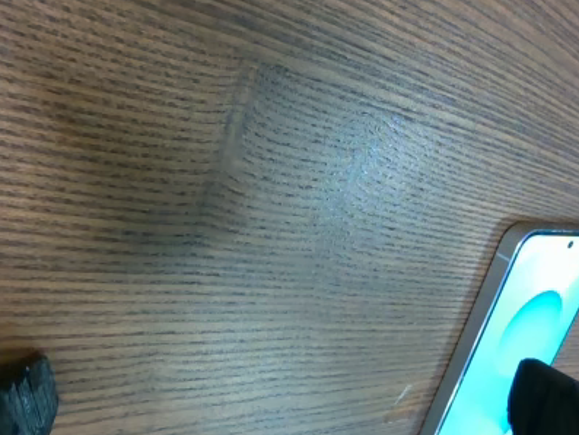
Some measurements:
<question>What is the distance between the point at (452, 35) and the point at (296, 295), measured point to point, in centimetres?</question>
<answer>Somewhere around 7.9 cm.</answer>
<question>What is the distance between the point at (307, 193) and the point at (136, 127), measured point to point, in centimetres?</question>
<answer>Somewhere around 4.4 cm.</answer>
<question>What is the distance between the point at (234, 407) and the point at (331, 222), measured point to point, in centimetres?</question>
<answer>Somewhere around 5.9 cm.</answer>
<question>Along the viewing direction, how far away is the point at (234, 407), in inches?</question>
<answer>Maybe 5.2 in.</answer>
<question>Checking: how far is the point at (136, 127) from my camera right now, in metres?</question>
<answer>Roughly 0.089 m.</answer>
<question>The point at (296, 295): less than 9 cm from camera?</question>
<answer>No</answer>
